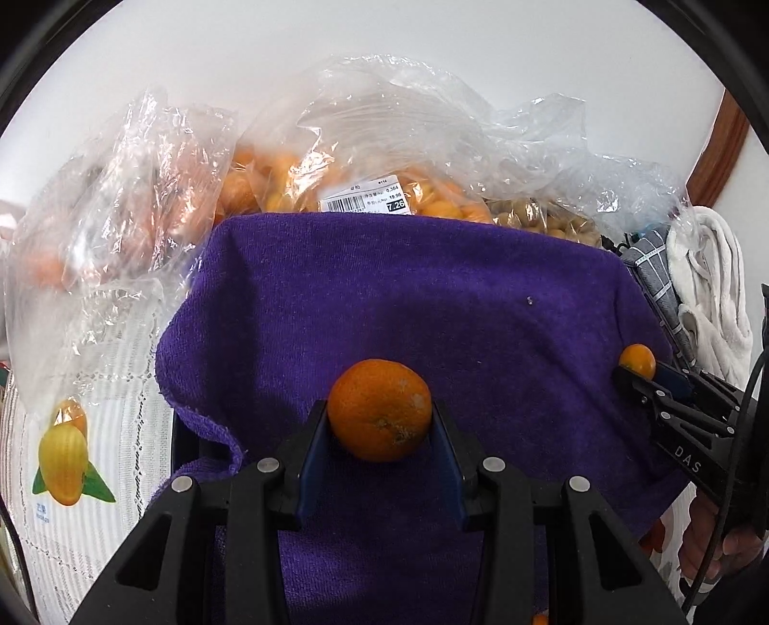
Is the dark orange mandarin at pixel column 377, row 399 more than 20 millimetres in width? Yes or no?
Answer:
yes
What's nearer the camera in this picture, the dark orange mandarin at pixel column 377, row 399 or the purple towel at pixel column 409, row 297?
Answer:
dark orange mandarin
